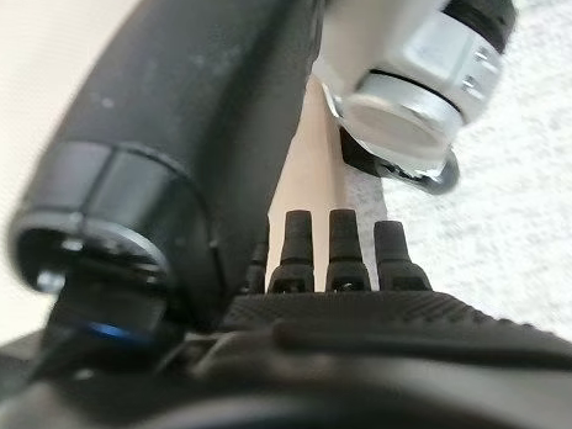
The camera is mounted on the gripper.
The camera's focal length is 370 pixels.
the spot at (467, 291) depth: 53.6 cm
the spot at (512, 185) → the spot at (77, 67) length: 53.2 cm
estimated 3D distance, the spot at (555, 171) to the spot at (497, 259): 14.0 cm
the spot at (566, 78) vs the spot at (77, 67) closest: The spot at (77, 67)
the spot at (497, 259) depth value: 52.2 cm
